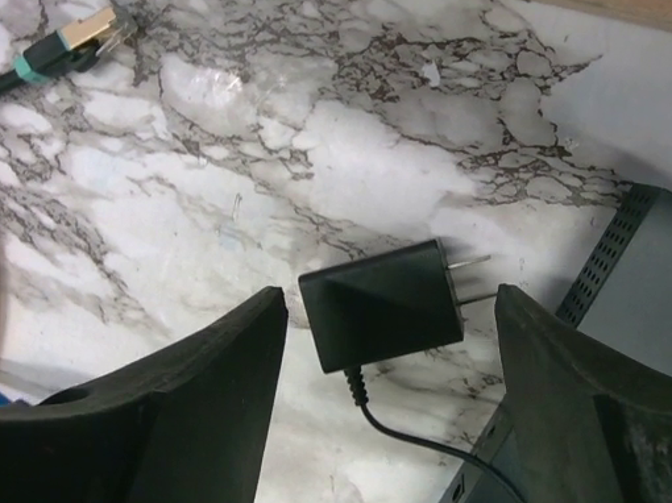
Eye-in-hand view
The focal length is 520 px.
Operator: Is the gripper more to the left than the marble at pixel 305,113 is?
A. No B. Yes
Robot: A. No
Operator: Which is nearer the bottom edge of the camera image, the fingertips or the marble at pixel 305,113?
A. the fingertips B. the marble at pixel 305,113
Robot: A. the fingertips
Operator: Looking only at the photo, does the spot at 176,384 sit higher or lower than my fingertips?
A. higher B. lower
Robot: B. lower
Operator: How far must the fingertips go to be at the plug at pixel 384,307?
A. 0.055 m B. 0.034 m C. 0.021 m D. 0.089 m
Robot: C. 0.021 m
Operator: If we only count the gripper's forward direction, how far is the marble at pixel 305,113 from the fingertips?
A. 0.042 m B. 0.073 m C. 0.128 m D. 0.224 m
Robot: B. 0.073 m
